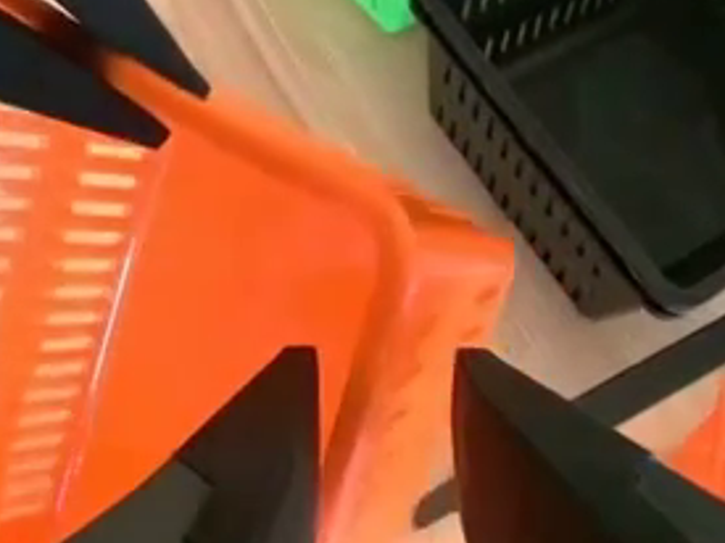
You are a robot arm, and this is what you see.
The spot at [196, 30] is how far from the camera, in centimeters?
Its depth is about 46.4 centimeters.
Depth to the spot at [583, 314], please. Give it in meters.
The camera is 0.254 meters from the spot at [583, 314].
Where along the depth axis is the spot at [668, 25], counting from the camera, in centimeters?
Roughly 31.4 centimeters.
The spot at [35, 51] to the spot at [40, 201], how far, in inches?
Just about 2.3 inches.
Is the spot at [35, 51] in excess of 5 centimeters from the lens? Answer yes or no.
Yes
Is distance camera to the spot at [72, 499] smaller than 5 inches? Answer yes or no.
No
